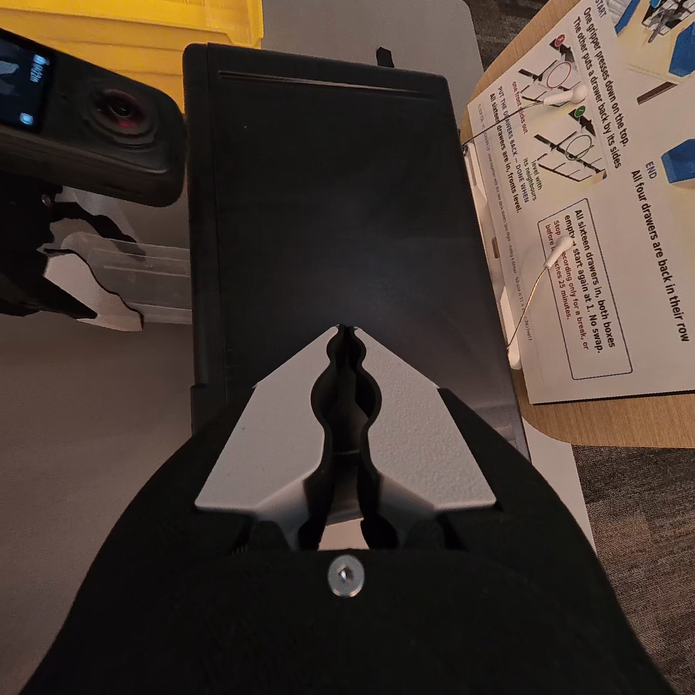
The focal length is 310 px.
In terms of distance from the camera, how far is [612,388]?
0.206m

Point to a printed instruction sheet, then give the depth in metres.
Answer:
[633,209], 0.201 metres

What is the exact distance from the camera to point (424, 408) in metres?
0.088

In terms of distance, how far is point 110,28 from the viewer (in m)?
0.313

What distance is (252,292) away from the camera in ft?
0.503

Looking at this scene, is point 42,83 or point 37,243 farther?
point 37,243

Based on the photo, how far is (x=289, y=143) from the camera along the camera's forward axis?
0.176 m

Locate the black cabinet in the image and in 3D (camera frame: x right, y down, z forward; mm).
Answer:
(333, 209), at (-8, -74, 172)

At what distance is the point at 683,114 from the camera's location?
0.183 meters

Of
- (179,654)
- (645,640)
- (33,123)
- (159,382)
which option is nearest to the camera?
(179,654)

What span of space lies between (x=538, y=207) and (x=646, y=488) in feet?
5.065

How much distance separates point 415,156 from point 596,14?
181 millimetres

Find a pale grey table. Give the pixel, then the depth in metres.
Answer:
(78,448), 0.306 metres

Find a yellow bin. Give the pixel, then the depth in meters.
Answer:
[130, 27], 0.314 meters

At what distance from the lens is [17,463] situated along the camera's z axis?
29.5cm

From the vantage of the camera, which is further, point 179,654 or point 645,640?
point 645,640

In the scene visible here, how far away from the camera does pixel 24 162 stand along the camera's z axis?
0.376 feet

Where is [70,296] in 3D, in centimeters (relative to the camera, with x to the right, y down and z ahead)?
(-16.0, -2.9, 18.5)

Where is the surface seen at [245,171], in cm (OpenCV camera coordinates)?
(-5.3, -9.2, 16.8)

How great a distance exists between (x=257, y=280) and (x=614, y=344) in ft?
0.752

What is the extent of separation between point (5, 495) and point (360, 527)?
33.5 cm
